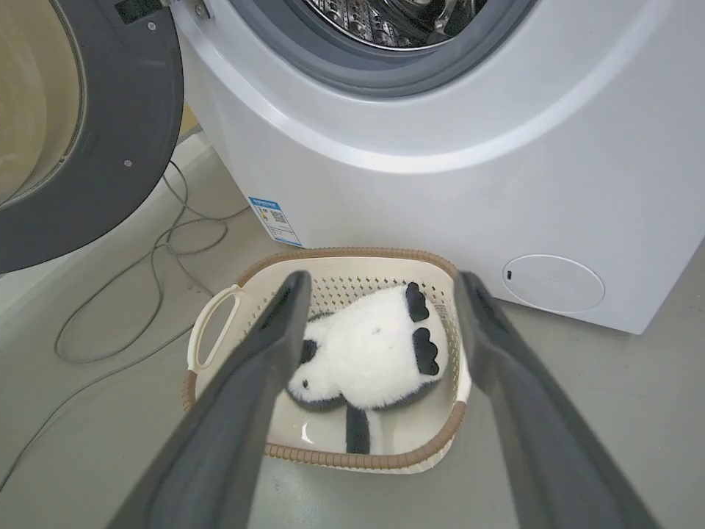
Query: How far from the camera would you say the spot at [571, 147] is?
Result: Measured from the camera, the spot at [571, 147] is 28.5 centimeters away.
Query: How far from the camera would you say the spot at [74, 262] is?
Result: Measured from the camera, the spot at [74, 262] is 92.3 centimeters away.
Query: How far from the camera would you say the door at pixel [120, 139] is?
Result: Measured from the camera, the door at pixel [120, 139] is 41.5 centimeters away.
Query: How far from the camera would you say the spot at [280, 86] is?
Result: Measured from the camera, the spot at [280, 86] is 42.1 centimeters away.
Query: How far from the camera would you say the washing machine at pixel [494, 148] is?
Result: Measured from the camera, the washing machine at pixel [494, 148] is 32.9 centimeters away.
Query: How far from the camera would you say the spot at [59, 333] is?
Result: Measured from the camera, the spot at [59, 333] is 75.3 centimeters away.
